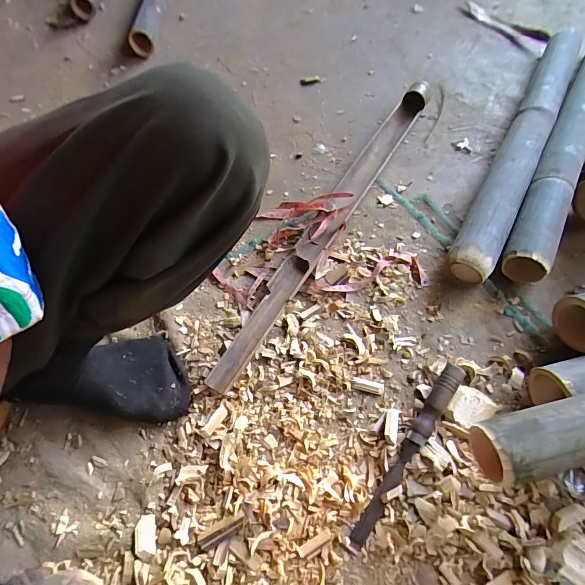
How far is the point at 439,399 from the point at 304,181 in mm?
434

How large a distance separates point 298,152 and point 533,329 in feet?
1.615

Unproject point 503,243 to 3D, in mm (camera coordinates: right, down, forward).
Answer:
(301, -70, 529)

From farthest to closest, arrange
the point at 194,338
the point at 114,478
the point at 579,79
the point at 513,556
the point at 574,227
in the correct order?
the point at 579,79
the point at 574,227
the point at 194,338
the point at 114,478
the point at 513,556

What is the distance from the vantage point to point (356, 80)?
0.802 m

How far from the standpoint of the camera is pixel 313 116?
0.755 meters

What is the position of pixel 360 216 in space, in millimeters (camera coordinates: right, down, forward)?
(115, -127, 623)

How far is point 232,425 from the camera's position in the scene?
47.0 cm

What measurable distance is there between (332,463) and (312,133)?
0.591m

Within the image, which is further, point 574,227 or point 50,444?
point 574,227

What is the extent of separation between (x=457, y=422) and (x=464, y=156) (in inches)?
19.01

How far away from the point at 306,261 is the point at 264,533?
1.162 feet

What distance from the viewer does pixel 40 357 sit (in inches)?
12.63

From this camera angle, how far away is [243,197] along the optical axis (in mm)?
249

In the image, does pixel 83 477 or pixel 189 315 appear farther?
pixel 189 315

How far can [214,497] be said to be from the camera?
43.8cm

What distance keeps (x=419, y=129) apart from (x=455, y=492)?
24.57 inches

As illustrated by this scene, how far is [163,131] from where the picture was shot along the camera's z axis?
220mm

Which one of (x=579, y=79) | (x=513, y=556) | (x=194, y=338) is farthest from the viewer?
(x=579, y=79)

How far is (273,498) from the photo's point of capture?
16.95 inches

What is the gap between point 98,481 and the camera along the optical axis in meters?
0.456

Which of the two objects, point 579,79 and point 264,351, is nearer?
point 264,351

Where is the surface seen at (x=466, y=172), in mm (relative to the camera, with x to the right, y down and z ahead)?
(308, -212, 657)
